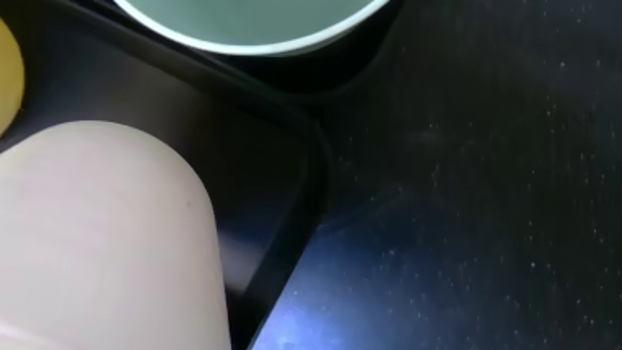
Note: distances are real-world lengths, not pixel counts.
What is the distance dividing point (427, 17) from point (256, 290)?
105 mm

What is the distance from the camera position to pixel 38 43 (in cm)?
17.8

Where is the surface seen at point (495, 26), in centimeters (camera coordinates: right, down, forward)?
(5.5, -4.5, 17.6)

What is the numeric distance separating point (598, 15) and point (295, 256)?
0.117 m

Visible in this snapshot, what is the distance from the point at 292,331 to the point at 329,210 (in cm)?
4.5

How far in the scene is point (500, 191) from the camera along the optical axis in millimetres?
180

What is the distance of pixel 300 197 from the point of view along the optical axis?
0.181m

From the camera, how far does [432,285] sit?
184mm

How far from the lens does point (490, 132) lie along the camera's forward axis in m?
0.179

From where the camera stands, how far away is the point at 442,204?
181mm

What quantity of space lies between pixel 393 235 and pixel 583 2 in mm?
89

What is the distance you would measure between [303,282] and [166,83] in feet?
0.272

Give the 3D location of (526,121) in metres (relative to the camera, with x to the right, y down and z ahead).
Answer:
(0.066, -0.016, 0.178)

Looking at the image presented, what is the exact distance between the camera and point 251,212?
181 millimetres

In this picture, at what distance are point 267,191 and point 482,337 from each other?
8.6 centimetres

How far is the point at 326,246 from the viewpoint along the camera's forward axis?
0.184 metres

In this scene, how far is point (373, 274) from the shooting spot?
184 millimetres

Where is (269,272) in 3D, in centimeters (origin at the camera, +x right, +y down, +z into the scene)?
(-1.5, 3.4, 18.4)
